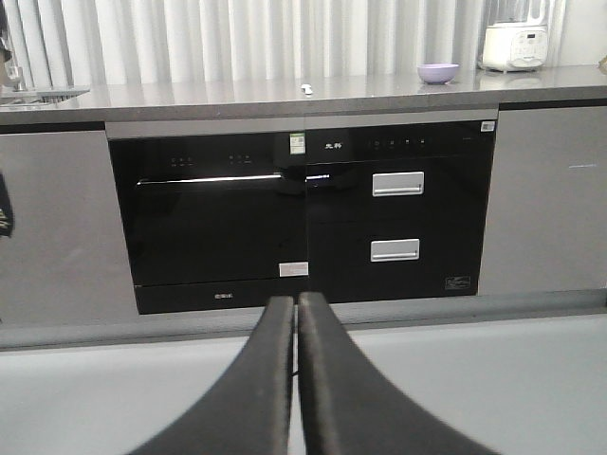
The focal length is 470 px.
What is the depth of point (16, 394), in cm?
141.1
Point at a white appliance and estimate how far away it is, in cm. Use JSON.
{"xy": [515, 46], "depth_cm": 173.4}
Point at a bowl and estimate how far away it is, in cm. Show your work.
Position in the image: (434, 73)
Endpoints: (418, 73), (454, 73)
Size in the image = 454 - 418 = 36 px
Actual size ≈ 11.1 cm
Depth = focal length × actual size / size in the image = 470 × 11.1 / 36 = 144.9 cm
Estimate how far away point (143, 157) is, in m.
1.39
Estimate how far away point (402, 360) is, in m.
1.49
